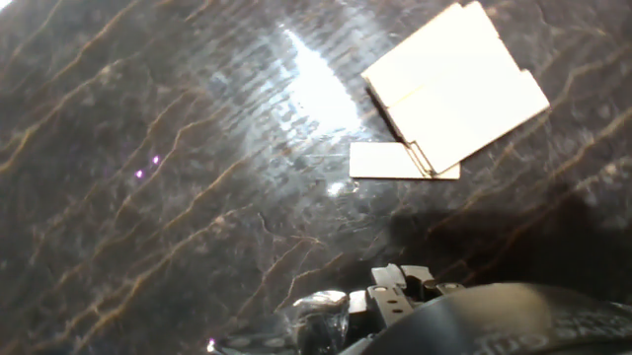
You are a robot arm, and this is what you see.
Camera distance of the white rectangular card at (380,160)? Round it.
12 inches
